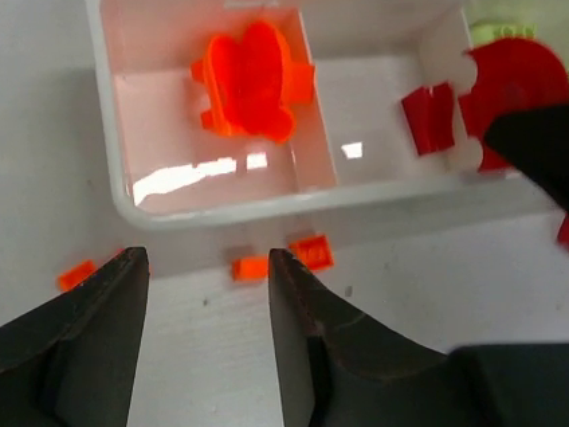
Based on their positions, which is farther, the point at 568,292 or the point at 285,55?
the point at 568,292

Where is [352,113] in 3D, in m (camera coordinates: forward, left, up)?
(0.272, -0.034, 0.051)

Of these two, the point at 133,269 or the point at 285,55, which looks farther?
the point at 285,55

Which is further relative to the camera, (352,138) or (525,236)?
(525,236)

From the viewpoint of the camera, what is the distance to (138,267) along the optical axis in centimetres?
13.0

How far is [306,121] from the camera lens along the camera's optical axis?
0.765 feet

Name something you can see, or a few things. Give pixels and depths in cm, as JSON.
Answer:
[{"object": "tray", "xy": [105, 113], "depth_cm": 17.1}]

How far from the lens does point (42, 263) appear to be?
0.21m

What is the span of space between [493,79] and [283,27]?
3.55 inches

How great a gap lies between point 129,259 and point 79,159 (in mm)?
115

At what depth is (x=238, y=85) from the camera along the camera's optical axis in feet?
0.79

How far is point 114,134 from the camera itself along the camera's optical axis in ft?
0.56

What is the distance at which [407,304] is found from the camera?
0.878ft

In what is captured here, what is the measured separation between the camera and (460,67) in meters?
0.26

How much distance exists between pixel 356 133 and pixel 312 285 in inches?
6.68

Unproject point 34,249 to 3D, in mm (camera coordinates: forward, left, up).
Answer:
(213, 106, -15)

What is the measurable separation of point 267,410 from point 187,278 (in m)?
0.07

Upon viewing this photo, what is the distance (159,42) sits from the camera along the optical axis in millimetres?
220
